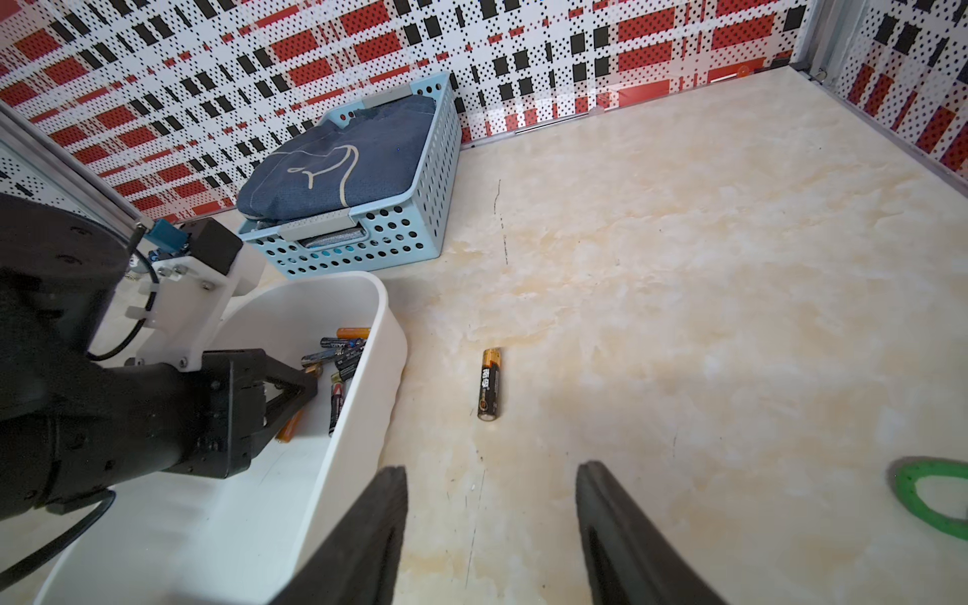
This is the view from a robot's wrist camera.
Q1. Tell me the horizontal and vertical moves to align the end effector with the blue basket at pixel (401, 221). Round it.
A1. Left: 3in, up: 0in.

Q2. At what distance from the camera does the brown battery at pixel (492, 356) appear? Round it.
A2. 10in.

